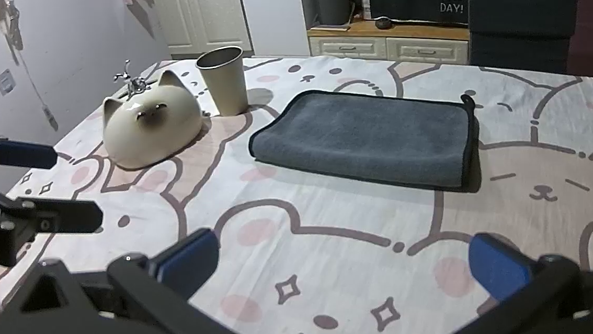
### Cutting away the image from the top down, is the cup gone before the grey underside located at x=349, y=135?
yes

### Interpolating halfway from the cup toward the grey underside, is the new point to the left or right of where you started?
right

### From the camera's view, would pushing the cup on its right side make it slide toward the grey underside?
no

